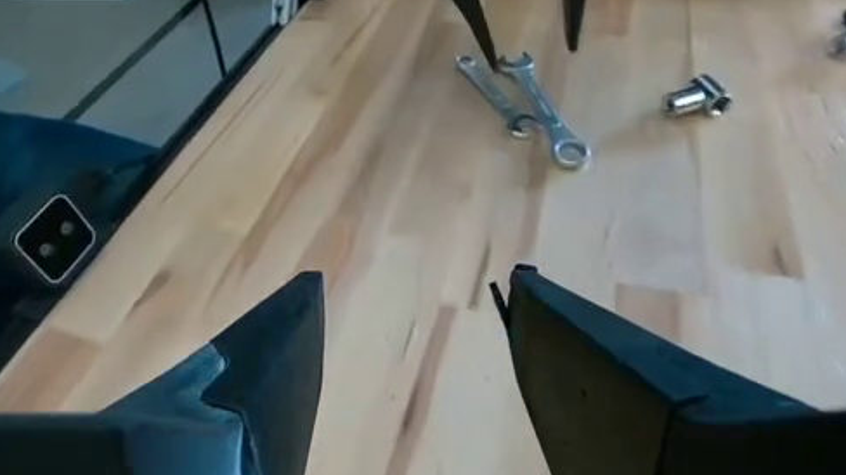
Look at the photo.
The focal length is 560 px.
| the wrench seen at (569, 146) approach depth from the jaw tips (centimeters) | 26.4 |
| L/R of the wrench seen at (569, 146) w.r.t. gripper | right |
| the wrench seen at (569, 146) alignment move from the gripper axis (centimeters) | right 12.4, then down 4.3 |
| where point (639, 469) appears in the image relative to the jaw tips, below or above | below |
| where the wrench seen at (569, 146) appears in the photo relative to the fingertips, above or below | above |
